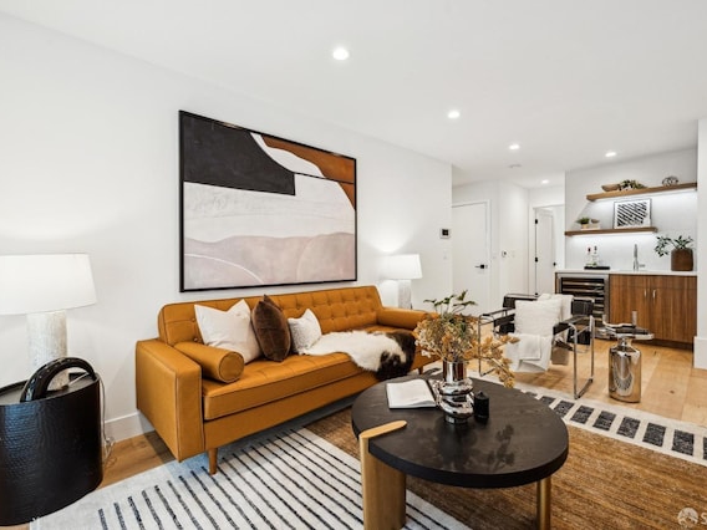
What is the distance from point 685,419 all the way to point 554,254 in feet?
18.0

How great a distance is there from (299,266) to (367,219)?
109 centimetres

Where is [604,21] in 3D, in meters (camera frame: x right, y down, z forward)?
(1.45, -1.41, 2.04)

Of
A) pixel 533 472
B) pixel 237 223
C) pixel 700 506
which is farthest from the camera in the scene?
pixel 237 223

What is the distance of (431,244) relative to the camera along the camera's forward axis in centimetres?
490

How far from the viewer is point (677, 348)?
4287mm

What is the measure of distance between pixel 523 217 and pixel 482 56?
204 inches

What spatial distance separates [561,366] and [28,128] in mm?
4670

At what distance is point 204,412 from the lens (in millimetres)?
1907

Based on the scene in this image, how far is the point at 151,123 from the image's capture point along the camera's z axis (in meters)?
2.54

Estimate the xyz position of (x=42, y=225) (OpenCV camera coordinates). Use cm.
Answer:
(-181, -23, 216)

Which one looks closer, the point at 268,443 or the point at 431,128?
the point at 268,443

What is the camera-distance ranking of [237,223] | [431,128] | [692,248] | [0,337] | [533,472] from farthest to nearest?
[692,248], [431,128], [237,223], [0,337], [533,472]

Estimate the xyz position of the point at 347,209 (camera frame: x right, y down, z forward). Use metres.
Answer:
(-0.05, -0.58, 3.74)

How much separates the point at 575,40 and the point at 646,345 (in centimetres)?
406

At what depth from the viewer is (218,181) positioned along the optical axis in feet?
9.22

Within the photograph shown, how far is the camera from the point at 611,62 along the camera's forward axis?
8.12ft

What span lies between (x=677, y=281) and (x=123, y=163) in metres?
5.78

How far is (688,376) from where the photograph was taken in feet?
10.9

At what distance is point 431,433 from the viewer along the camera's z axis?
1500 millimetres

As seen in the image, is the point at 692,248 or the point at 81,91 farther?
the point at 692,248

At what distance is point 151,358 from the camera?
2.15 m

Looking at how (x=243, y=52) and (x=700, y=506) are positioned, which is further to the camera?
(x=243, y=52)
